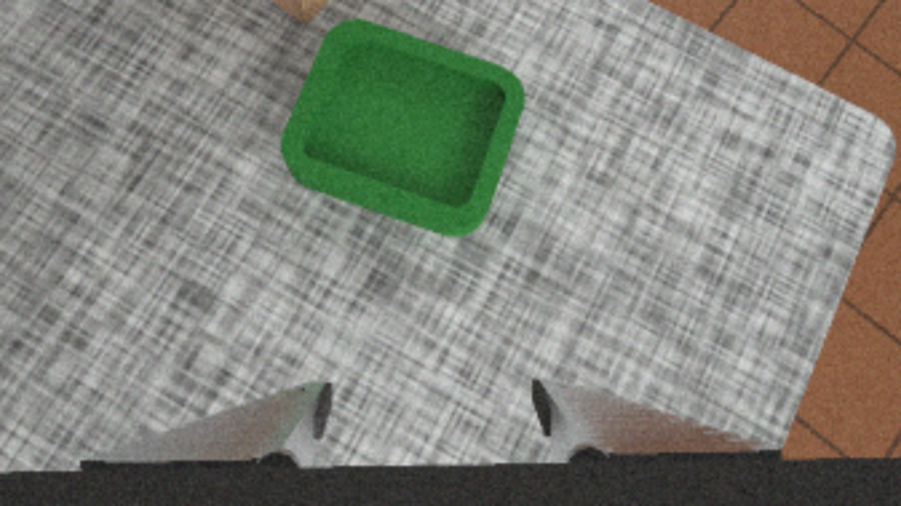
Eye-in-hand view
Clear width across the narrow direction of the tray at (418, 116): 5.8 centimeters
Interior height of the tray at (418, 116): 0.8 centimeters
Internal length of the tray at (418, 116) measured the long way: 7.3 centimeters
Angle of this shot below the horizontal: 77 deg
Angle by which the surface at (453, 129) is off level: 0 deg
